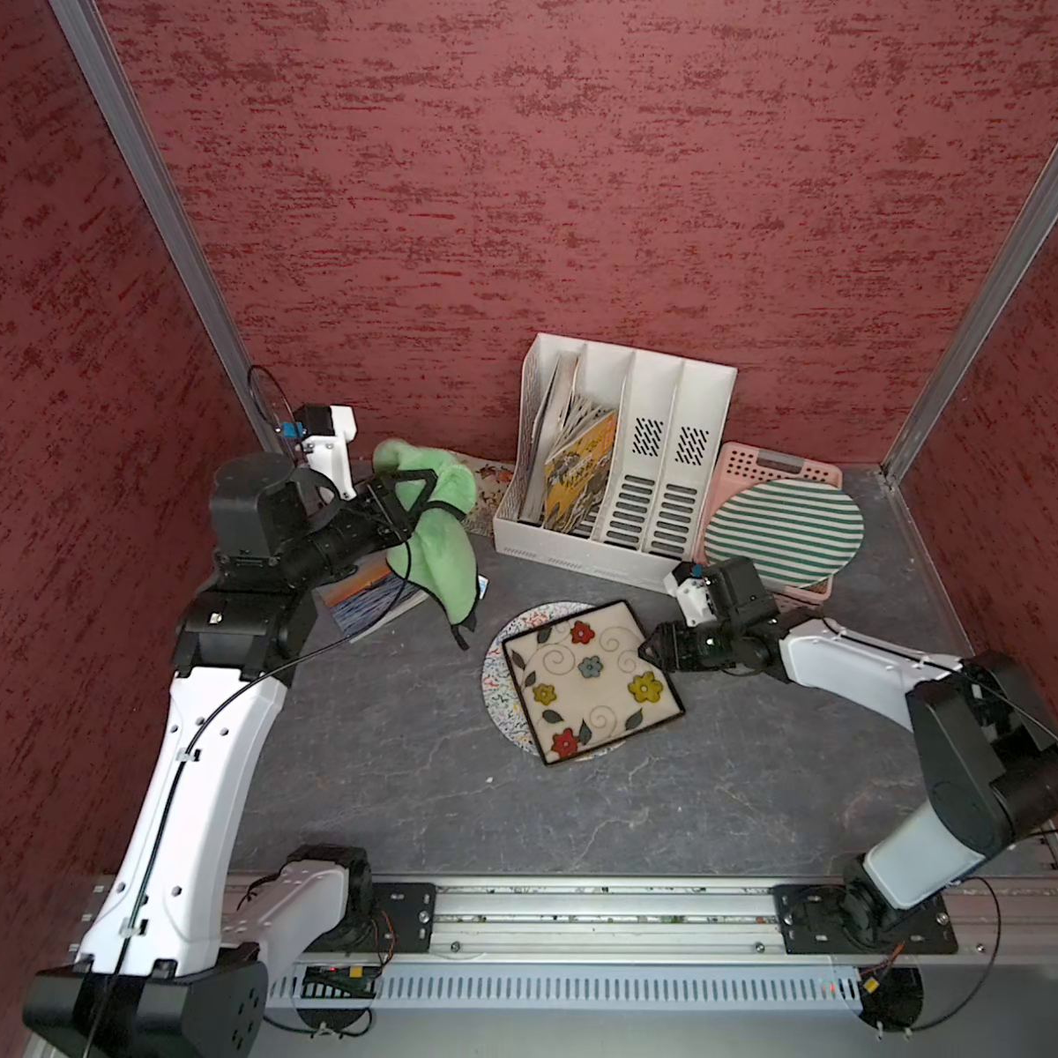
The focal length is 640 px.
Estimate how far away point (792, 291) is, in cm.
98.8
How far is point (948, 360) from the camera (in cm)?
105.2
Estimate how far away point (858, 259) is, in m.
0.947
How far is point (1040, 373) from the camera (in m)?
0.899
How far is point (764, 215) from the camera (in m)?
0.896
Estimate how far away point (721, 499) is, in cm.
117.4
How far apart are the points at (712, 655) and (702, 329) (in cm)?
53.6
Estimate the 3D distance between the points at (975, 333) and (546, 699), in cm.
88.7
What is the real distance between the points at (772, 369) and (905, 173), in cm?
33.6
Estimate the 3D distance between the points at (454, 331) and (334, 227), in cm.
22.6
